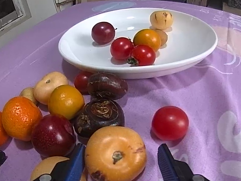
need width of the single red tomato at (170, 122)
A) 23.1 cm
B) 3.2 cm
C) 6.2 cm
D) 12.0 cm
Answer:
B)
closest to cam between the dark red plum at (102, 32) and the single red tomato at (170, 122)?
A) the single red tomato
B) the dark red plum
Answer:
A)
